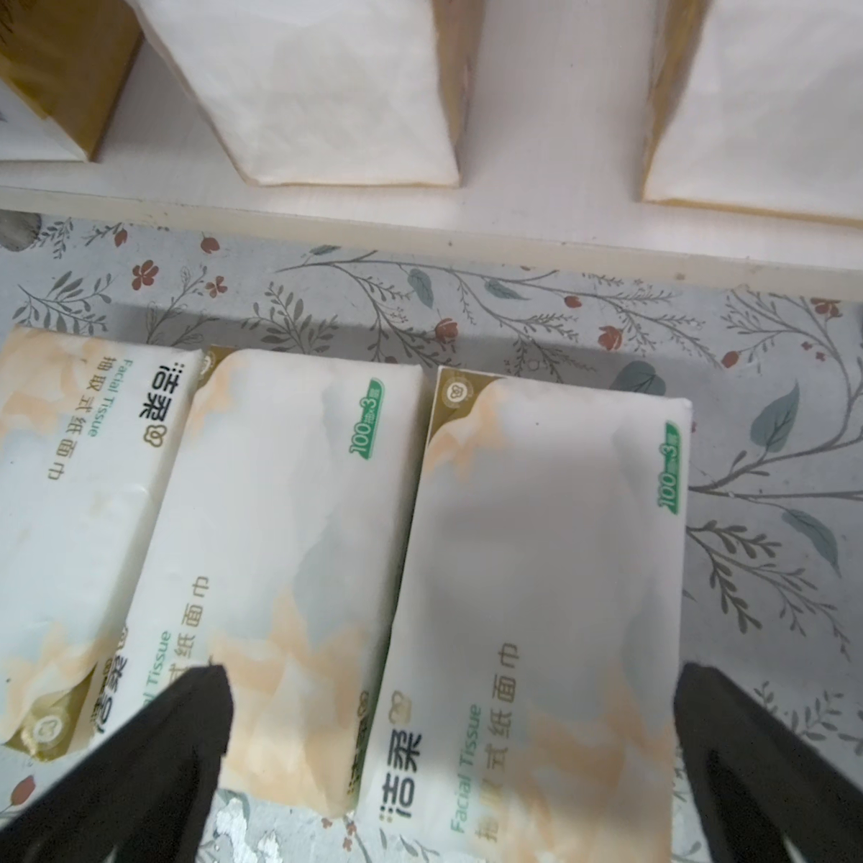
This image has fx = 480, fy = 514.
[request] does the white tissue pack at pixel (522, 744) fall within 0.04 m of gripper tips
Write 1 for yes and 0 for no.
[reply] 0
